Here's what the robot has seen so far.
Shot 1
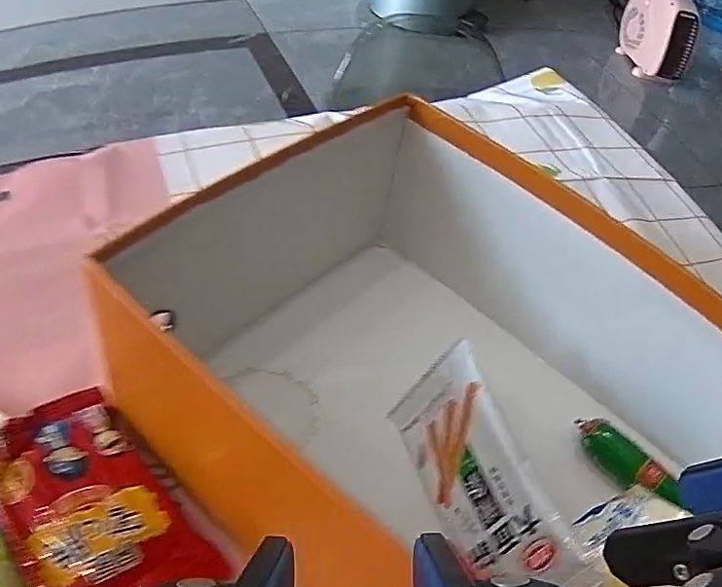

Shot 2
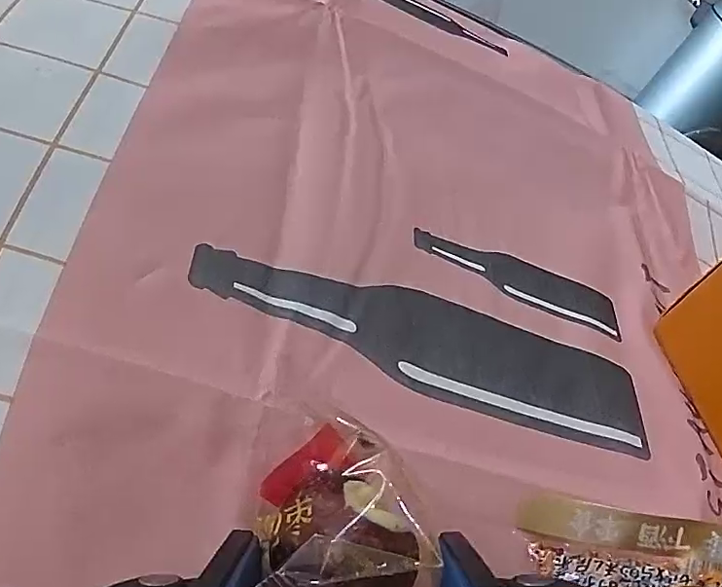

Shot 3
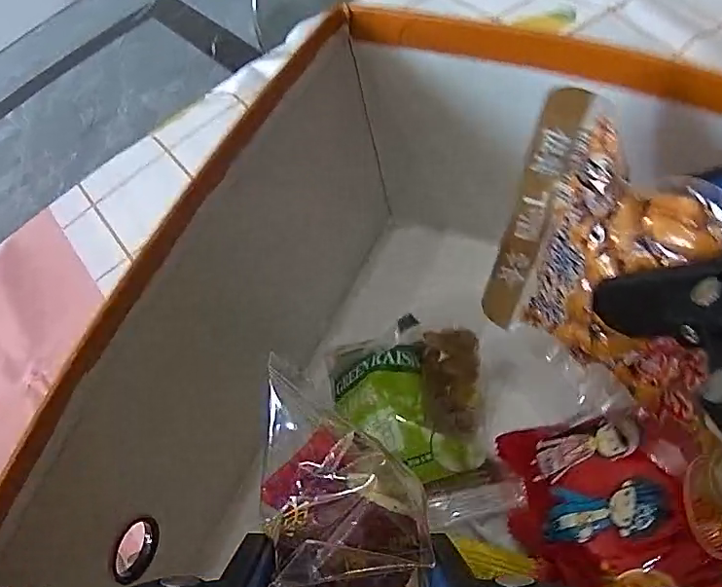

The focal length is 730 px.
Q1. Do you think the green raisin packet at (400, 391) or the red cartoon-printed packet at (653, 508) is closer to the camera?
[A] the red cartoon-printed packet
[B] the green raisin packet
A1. A

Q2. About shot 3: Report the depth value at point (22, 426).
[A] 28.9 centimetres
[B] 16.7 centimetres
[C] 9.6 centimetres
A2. A

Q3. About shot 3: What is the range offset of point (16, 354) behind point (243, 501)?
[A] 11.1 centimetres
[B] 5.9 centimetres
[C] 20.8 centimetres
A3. B

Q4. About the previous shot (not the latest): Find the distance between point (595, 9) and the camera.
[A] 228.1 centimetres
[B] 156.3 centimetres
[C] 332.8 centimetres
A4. B

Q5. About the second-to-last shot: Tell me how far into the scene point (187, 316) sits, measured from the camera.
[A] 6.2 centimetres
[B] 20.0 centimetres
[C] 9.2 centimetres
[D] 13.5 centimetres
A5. B

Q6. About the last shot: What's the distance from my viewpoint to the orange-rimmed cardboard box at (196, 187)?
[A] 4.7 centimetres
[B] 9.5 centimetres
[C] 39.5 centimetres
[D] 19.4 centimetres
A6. D

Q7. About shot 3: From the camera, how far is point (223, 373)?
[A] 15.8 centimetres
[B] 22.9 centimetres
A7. B

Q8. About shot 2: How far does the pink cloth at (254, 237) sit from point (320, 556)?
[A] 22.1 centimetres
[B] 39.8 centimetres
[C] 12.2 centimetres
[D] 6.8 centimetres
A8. C

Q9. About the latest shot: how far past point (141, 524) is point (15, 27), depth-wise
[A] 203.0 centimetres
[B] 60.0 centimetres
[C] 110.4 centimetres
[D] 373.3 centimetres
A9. C

